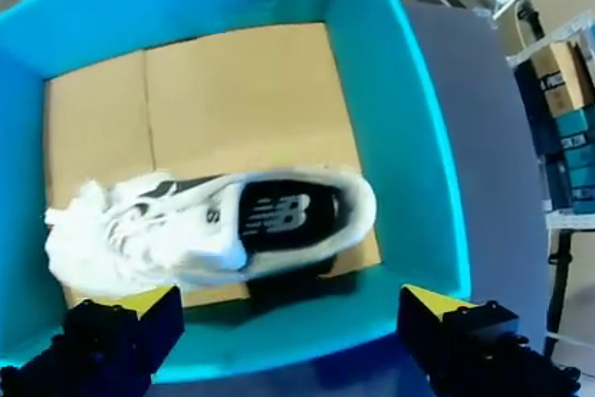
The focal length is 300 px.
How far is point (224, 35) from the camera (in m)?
0.306
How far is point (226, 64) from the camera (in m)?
0.303
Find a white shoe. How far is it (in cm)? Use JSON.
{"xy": [229, 220], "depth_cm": 17.1}
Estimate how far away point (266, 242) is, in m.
0.245
